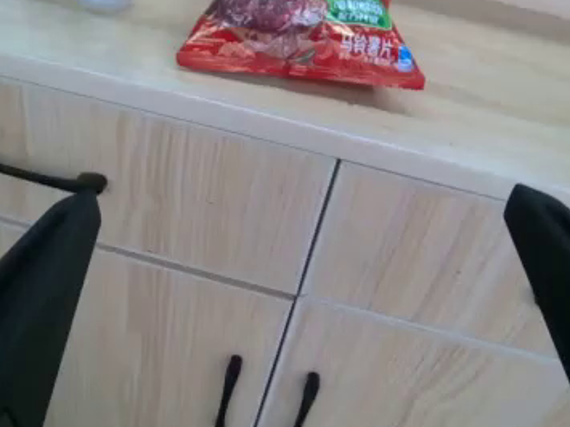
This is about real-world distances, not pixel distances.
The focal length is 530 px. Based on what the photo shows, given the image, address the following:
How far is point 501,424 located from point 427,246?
0.844 ft

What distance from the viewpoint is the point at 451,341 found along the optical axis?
0.45m

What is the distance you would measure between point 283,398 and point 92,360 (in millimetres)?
200

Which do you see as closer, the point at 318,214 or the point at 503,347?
the point at 318,214

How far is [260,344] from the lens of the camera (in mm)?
474

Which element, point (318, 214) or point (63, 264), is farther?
point (318, 214)

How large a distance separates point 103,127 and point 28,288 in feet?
0.93

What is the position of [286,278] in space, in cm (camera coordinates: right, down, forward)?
(0.1, 5.2, 41.8)

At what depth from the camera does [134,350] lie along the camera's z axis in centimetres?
50.9

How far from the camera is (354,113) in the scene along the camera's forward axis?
356mm

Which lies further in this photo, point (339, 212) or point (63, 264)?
point (339, 212)

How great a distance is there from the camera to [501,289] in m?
0.40

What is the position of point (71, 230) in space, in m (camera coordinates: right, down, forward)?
(-0.043, 0.004, 0.105)

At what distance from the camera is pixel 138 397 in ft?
1.85

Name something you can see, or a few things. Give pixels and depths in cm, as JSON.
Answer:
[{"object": "black drawer handle", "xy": [21, 170], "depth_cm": 37.1}]

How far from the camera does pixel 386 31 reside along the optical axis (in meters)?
0.36

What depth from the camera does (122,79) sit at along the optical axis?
1.127ft

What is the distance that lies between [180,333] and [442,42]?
388 mm
